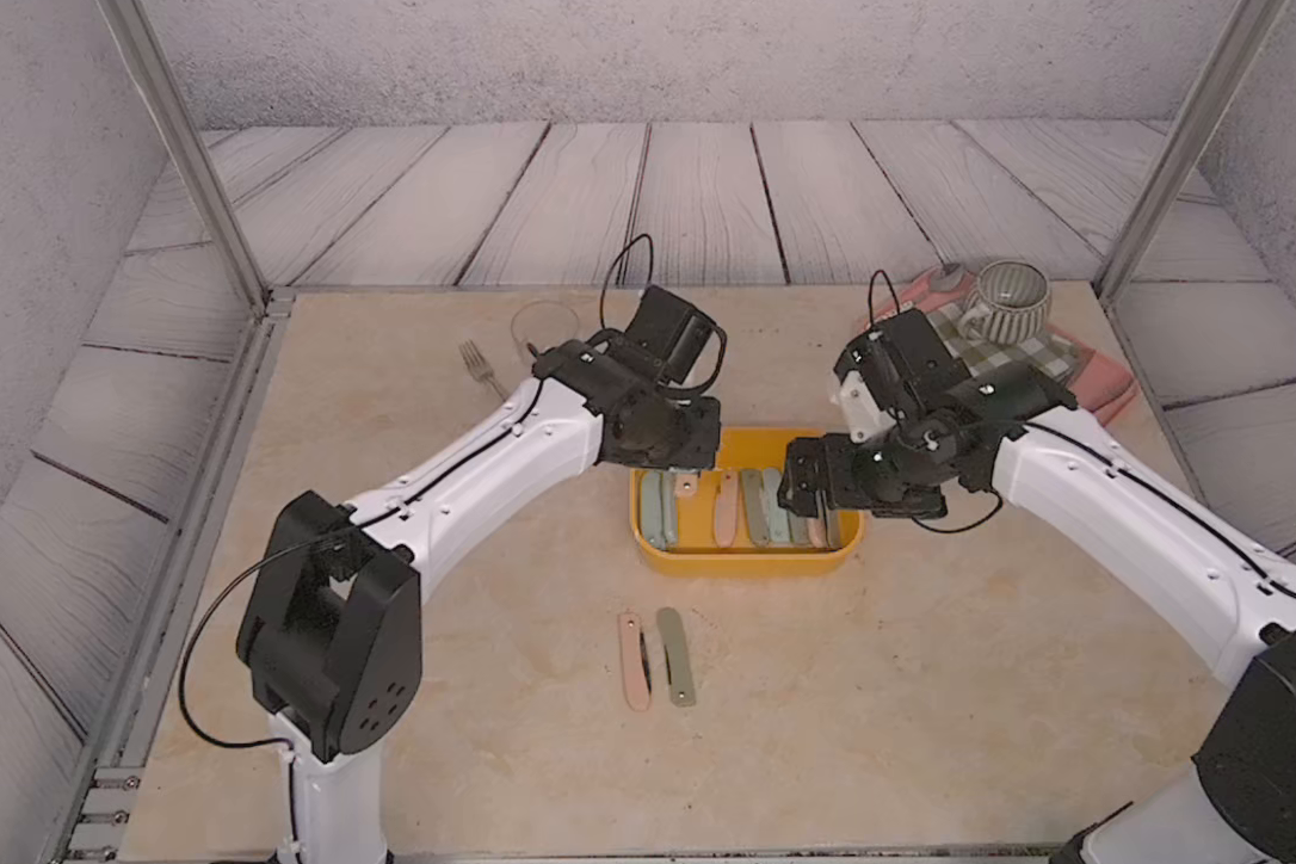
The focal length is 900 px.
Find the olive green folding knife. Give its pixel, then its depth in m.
(671, 636), 0.919 m
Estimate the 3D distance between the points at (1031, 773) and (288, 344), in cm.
99.0
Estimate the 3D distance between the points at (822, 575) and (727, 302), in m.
0.422
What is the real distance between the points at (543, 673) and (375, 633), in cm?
45.8
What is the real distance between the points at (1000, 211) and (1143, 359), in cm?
28.0
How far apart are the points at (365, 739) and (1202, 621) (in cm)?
46.0
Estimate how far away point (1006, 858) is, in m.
0.805
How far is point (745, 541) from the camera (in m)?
0.983
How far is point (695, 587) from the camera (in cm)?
95.3
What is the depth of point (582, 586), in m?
0.963
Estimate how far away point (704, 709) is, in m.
0.872
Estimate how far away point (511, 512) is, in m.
0.576
